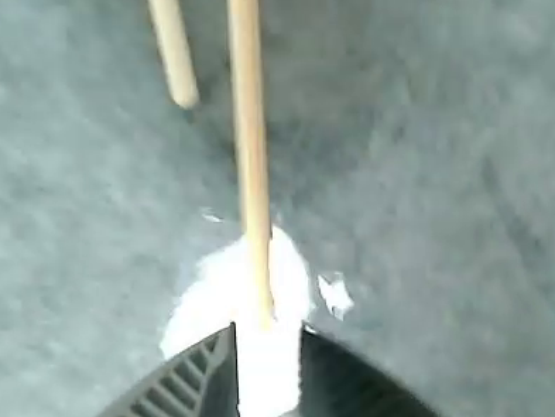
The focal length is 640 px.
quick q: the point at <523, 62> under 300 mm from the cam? Yes.
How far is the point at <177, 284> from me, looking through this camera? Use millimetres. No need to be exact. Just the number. 161
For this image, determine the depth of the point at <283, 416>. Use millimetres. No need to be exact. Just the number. 175
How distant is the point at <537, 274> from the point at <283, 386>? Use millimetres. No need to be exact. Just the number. 72
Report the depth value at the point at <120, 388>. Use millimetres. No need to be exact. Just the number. 172
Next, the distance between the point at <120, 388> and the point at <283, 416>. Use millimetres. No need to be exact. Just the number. 45
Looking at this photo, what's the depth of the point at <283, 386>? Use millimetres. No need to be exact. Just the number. 171
